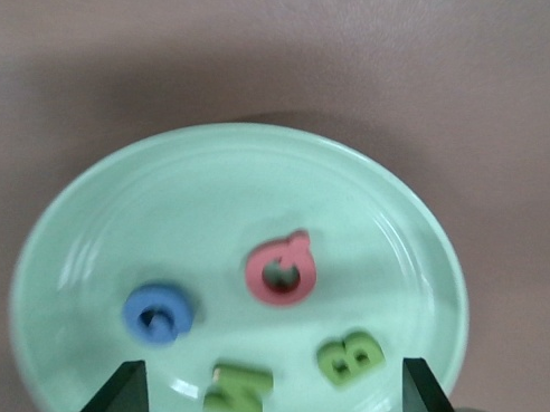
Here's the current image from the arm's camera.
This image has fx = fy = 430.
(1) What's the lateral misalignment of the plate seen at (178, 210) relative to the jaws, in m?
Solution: For the plate seen at (178, 210): 0.044 m left.
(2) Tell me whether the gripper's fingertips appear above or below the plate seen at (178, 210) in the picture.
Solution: In the picture, the gripper's fingertips are below the plate seen at (178, 210).
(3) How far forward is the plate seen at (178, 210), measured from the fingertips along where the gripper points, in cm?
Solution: Around 3.4 cm to go.
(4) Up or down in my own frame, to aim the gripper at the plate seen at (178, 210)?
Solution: You'd move up.
